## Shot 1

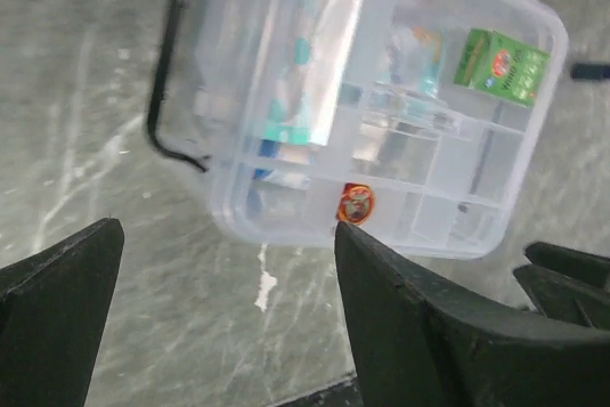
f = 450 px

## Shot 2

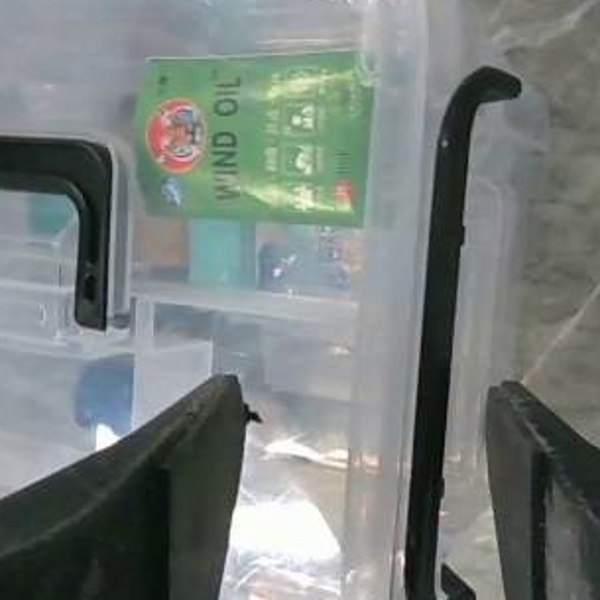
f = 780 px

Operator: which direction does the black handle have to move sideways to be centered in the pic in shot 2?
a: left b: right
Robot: b
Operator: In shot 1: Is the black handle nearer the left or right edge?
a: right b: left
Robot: b
